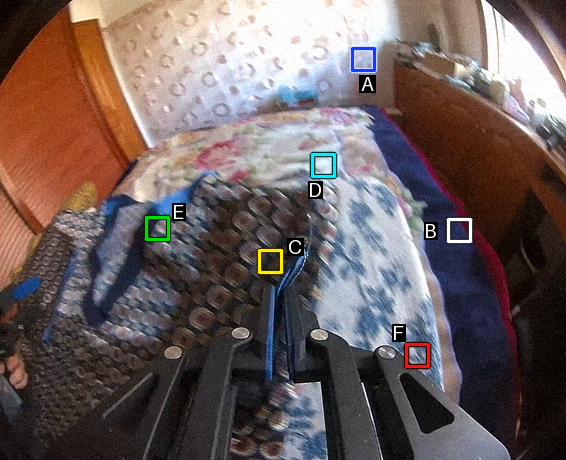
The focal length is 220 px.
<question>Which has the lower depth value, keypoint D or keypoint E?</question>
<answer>Keypoint E.</answer>
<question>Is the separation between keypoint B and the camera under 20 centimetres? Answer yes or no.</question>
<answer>No.</answer>
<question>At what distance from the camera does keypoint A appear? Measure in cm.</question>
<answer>Around 122.7 centimetres.</answer>
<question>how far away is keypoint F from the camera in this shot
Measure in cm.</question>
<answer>Around 10.9 centimetres.</answer>
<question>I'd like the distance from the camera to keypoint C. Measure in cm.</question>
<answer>Around 16.4 centimetres.</answer>
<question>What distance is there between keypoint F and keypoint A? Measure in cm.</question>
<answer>Around 194.9 centimetres.</answer>
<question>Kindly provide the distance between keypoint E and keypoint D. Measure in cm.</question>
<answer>Around 63.2 centimetres.</answer>
